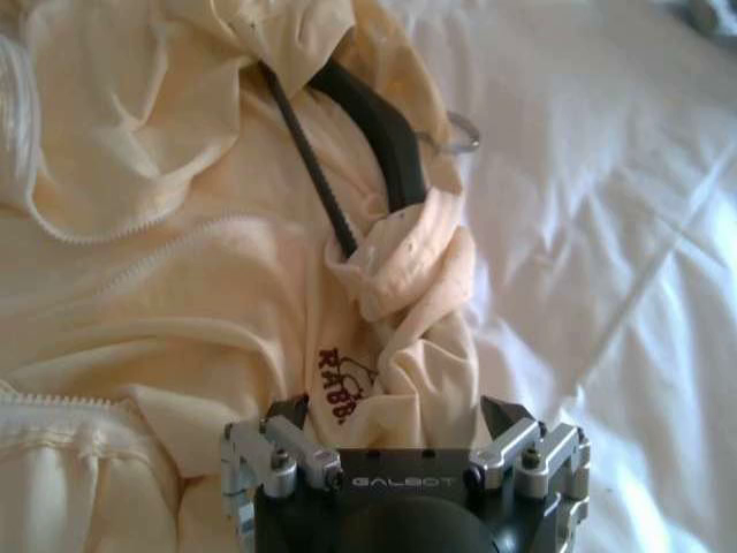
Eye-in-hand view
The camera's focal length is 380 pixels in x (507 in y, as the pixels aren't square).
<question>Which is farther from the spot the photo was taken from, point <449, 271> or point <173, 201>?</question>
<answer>point <173, 201></answer>
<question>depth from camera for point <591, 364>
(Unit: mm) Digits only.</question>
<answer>287</answer>
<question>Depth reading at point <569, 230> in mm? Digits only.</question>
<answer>359</answer>
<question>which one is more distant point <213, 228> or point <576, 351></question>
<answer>point <576, 351></answer>
